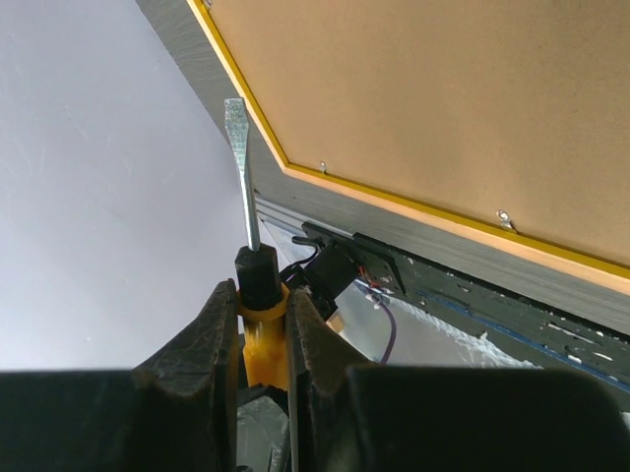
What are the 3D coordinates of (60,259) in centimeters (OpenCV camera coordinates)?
(-43.3, 3.9, 68.4)

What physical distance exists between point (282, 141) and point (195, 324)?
0.44 m

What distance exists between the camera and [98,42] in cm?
63.8

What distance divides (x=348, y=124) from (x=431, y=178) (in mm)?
88

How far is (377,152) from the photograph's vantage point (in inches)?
14.97

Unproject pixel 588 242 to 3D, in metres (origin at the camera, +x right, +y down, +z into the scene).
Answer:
(0.169, 0.004, 0.279)

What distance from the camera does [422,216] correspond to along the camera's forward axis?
381mm

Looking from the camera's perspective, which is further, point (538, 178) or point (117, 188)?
point (117, 188)

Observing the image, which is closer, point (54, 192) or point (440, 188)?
point (440, 188)

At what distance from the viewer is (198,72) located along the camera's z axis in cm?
58.8

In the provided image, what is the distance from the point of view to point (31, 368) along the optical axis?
70.0 centimetres

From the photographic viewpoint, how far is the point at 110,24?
64.0 cm

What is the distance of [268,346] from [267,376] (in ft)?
0.04

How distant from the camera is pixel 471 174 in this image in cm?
31.3

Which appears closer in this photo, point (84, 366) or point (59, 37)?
point (59, 37)

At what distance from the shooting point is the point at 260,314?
0.13 meters

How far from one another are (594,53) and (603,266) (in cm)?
13.6
